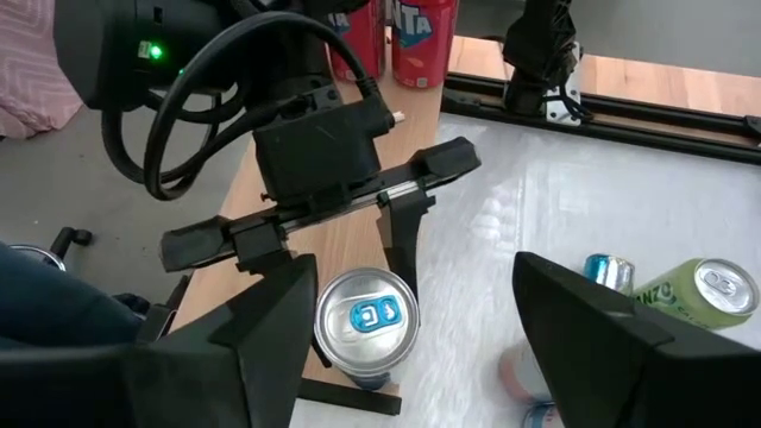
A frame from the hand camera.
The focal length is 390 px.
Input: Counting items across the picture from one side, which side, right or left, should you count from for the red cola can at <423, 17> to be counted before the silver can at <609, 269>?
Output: left
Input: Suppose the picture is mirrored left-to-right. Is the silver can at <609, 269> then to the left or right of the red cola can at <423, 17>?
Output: left
